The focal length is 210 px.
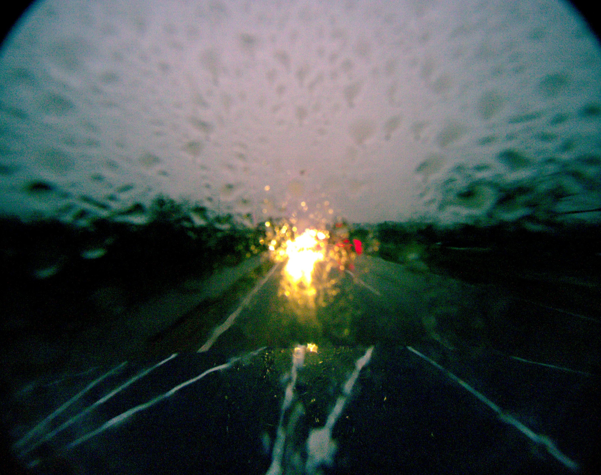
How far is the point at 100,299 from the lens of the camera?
6753 mm

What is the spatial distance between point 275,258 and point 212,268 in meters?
5.95

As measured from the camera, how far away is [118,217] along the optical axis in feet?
165

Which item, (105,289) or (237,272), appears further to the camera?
(237,272)

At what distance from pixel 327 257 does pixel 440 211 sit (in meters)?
8.93

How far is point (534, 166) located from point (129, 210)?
70479 millimetres

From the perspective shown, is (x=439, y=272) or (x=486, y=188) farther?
(x=486, y=188)

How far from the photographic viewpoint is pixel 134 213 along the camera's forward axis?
2162 inches

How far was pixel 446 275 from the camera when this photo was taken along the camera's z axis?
1047cm

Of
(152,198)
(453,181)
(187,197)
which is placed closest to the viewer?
(453,181)

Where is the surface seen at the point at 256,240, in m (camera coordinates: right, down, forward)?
(-6.02, 0.14, 28.03)

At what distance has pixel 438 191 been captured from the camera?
16119mm

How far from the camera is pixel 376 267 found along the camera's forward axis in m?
11.3

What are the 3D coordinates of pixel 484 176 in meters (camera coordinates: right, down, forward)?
(12.80, -4.44, 14.80)

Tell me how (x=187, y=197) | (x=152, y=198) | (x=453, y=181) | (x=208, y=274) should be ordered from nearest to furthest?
(x=208, y=274) → (x=453, y=181) → (x=187, y=197) → (x=152, y=198)

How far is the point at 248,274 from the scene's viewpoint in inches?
432

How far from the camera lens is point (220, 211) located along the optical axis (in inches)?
1979

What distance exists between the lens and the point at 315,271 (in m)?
10.1

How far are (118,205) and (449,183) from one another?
223 feet

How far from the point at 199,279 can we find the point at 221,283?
1472 mm

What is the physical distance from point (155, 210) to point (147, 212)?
2248 mm

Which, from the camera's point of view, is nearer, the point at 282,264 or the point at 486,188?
the point at 282,264

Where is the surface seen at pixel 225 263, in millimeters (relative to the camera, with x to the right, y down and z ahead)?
(-5642, 1727, 15740)
